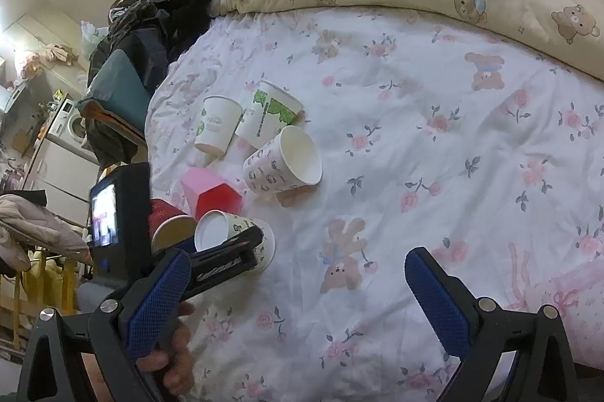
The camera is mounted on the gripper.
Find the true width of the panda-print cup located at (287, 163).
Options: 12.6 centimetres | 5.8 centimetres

5.8 centimetres

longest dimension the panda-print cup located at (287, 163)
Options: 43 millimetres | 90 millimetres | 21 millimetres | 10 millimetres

90 millimetres

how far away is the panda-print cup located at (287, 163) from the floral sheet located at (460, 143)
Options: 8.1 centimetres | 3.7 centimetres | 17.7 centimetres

17.7 centimetres

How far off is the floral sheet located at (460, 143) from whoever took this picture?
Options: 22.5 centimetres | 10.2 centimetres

22.5 centimetres

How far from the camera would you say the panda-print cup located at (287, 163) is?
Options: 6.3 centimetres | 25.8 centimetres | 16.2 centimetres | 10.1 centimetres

25.8 centimetres

